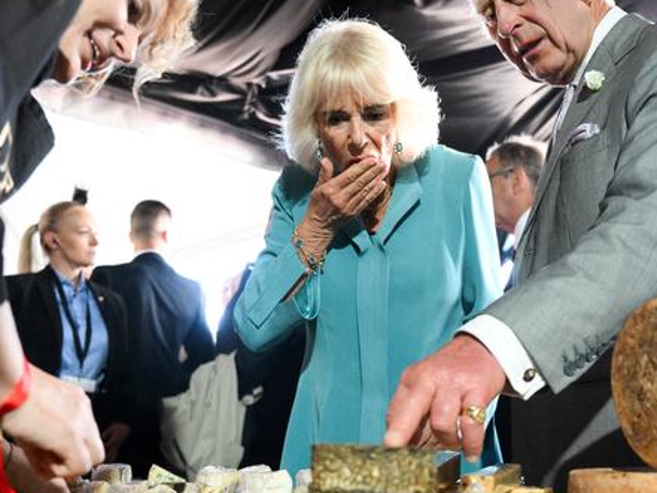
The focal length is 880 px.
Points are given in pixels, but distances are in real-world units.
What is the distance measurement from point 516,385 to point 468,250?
1114mm

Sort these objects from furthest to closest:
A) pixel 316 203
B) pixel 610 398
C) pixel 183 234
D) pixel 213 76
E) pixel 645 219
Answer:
pixel 183 234 → pixel 213 76 → pixel 316 203 → pixel 610 398 → pixel 645 219

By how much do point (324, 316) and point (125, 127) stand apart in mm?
2585

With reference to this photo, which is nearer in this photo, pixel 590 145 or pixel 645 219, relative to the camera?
pixel 645 219

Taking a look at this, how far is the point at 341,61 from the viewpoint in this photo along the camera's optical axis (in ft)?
7.65

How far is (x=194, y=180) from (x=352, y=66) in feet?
11.9

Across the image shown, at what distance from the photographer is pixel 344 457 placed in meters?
1.17

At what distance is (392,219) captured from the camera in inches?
91.3

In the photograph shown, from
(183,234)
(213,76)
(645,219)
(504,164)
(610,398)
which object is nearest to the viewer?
(645,219)

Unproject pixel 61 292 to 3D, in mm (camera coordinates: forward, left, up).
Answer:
(4104, 1239, -216)

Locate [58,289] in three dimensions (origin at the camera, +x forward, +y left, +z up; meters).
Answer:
(4.10, 1.25, -0.20)

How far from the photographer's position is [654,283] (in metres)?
1.37

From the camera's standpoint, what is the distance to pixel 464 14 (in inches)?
174

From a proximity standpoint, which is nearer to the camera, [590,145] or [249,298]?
[590,145]

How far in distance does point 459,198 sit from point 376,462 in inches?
51.7

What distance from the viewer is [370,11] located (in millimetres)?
4414

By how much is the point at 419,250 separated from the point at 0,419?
4.73 feet

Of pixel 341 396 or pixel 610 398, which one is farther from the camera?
pixel 341 396

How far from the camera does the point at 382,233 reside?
2.32 metres

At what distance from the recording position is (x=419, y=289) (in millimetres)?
2276

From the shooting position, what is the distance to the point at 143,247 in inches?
179

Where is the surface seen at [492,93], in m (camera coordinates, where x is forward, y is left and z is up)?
(5.03, -0.94, 0.87)

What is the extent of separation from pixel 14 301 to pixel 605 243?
3216 millimetres
